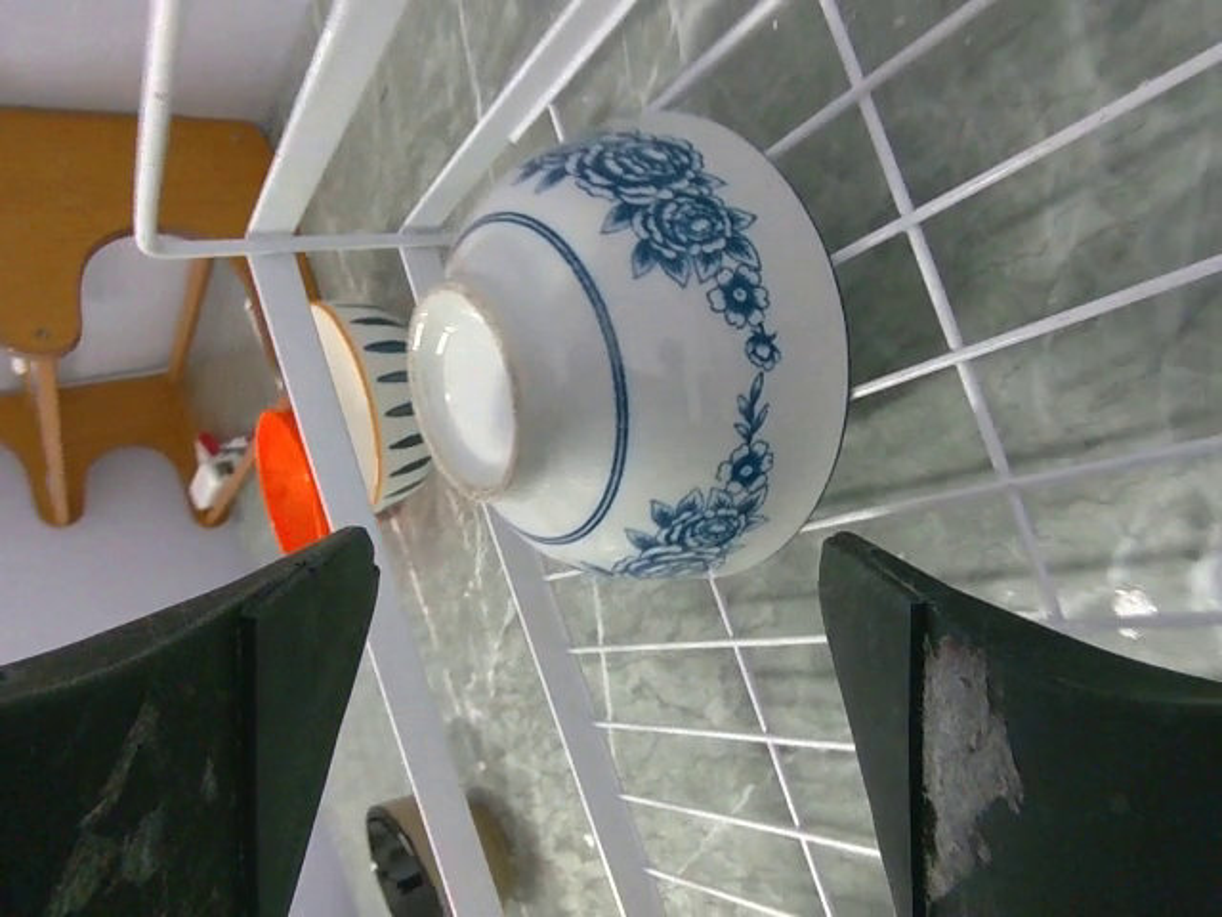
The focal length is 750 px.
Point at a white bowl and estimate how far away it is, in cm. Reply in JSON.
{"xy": [631, 348], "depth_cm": 14.2}
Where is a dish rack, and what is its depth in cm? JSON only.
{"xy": [566, 48], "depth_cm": 19.0}
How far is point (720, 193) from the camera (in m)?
0.15
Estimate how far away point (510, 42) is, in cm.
28.9
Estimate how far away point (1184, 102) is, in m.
0.14
